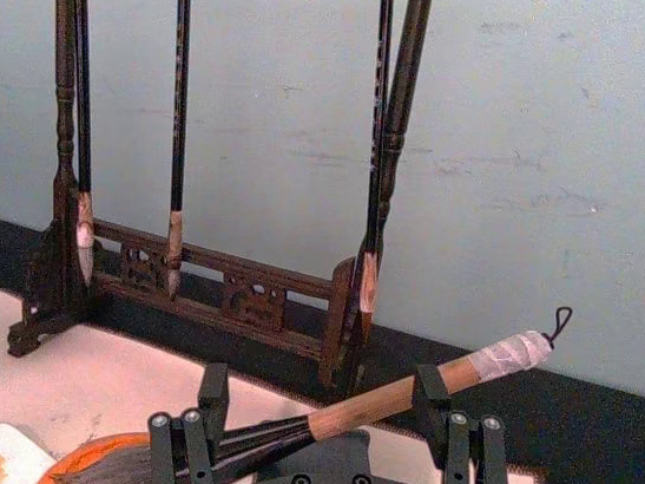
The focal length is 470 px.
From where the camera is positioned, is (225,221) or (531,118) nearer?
(531,118)

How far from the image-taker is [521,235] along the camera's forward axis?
419mm

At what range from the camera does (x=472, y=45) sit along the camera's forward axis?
0.386m

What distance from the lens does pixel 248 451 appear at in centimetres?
17.6

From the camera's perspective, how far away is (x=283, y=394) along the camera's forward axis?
35.7 centimetres

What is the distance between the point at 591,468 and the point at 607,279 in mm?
157

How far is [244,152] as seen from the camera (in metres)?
0.480

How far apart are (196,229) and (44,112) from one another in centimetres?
24.7

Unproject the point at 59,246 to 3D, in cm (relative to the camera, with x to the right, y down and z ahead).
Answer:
(-21.3, 0.3, 36.4)

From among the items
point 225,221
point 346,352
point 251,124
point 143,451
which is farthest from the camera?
point 225,221

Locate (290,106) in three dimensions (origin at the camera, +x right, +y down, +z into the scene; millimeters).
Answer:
(-31, -132, 450)

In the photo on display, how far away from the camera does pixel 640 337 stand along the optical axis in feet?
1.357

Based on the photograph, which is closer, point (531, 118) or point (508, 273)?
point (531, 118)

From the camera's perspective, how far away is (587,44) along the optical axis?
14.24 inches

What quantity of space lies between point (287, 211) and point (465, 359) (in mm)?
299

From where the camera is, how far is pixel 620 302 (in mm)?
410

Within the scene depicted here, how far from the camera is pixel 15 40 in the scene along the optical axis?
533 mm

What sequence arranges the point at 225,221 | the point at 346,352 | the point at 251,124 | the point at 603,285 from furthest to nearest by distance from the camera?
1. the point at 225,221
2. the point at 251,124
3. the point at 603,285
4. the point at 346,352

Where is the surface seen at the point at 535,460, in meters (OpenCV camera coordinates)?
(0.148, 0.152, 0.330)

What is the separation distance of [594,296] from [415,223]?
0.166m

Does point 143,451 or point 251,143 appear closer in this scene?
point 143,451

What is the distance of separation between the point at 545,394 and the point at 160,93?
474mm

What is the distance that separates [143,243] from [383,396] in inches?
8.53
